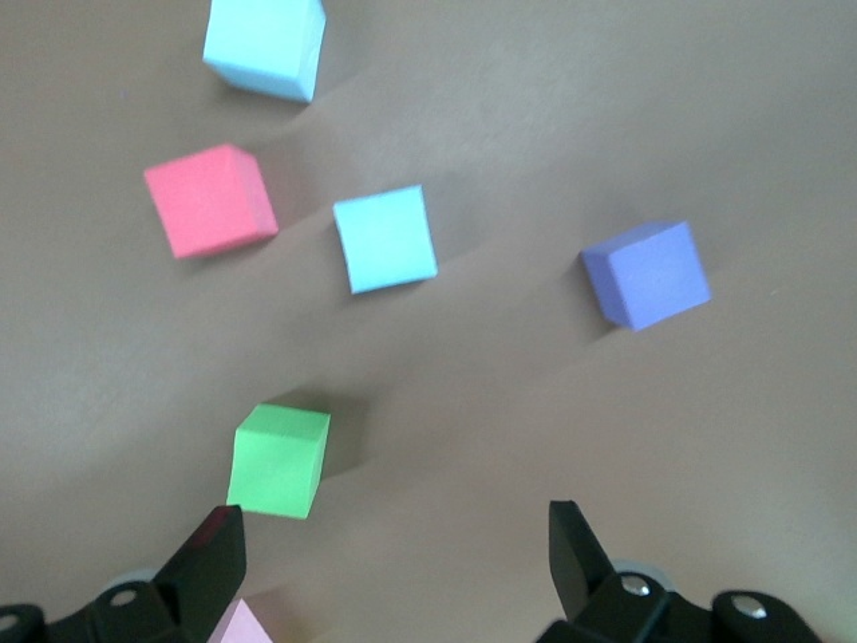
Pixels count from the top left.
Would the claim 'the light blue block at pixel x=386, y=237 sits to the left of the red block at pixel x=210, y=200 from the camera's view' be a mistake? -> yes
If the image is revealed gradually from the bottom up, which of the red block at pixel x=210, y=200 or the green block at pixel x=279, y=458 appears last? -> the red block
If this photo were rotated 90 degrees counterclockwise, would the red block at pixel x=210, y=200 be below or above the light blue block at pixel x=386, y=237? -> below
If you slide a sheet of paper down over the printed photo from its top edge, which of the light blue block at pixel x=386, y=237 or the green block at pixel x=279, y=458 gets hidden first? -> the light blue block
